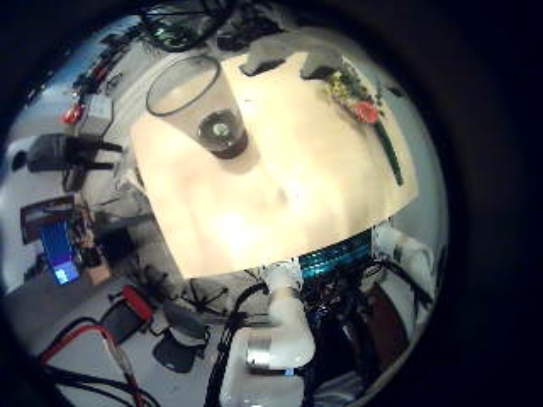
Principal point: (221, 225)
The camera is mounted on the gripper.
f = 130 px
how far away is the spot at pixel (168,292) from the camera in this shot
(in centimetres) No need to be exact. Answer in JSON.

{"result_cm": 171}

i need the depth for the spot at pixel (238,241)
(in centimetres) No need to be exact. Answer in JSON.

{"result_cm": 40}

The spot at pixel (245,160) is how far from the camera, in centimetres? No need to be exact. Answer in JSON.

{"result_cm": 33}

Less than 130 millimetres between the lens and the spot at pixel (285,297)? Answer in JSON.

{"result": false}

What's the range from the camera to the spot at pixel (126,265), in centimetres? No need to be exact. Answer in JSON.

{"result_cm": 184}

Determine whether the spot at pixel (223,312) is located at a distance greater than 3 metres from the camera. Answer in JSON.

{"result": false}

